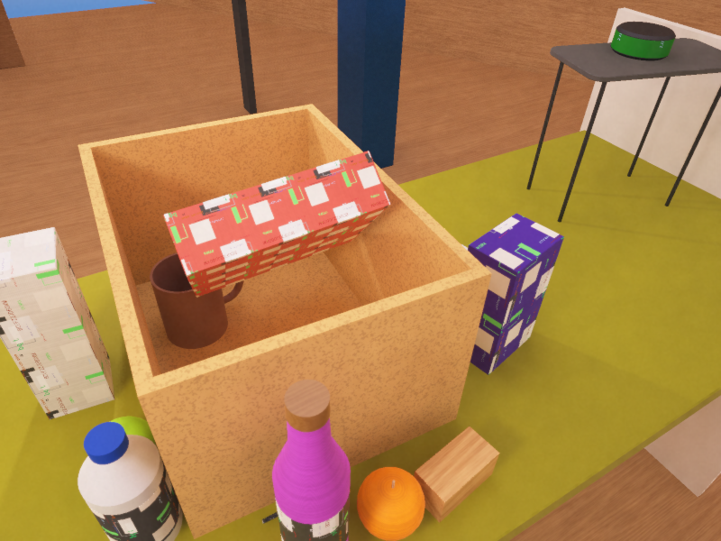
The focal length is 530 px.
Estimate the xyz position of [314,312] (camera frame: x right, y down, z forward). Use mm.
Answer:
(-63, 58, 733)

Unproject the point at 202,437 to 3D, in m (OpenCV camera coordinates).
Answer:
(-0.124, 0.131, 0.418)

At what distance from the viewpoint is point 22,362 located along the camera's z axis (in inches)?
21.05

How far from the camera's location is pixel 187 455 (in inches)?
16.63

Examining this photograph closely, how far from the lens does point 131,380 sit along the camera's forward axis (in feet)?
2.10

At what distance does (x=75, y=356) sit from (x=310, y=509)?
1.064ft

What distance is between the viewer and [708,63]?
80.3cm

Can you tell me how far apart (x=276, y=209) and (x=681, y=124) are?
0.90m

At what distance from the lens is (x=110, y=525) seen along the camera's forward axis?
442mm

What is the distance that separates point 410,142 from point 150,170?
2.05 meters

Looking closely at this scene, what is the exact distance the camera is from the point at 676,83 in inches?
39.44

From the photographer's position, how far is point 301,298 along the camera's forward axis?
29.70 inches

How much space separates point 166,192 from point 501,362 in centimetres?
48.7

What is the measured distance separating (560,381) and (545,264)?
0.515 feet

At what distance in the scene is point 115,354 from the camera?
0.67 m

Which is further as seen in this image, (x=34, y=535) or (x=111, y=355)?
(x=111, y=355)

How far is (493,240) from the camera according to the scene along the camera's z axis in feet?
1.95

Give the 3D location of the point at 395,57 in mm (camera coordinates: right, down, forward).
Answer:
(136, -838, 2094)

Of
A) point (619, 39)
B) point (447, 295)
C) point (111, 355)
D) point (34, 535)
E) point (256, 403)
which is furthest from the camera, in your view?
point (619, 39)

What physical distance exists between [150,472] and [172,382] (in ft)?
0.39

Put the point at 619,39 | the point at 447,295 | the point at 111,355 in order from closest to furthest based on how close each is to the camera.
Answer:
1. the point at 447,295
2. the point at 111,355
3. the point at 619,39

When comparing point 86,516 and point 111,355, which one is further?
point 111,355
